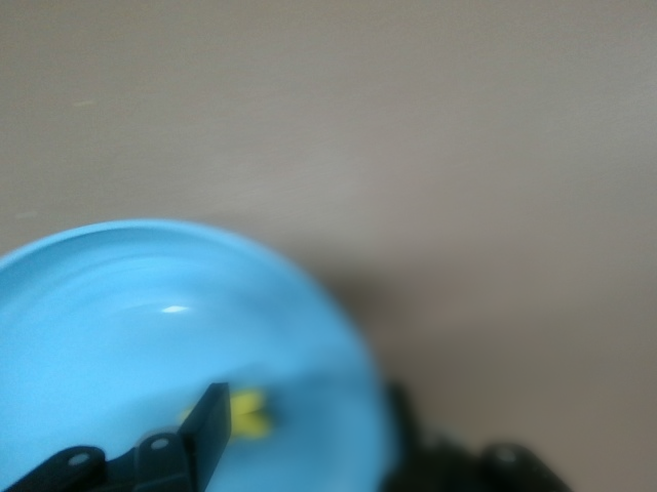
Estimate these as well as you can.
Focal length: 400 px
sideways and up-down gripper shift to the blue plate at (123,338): Left by 84 millimetres, up by 21 millimetres
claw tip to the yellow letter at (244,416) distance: 36 millimetres
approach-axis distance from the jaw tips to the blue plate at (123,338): 16 millimetres
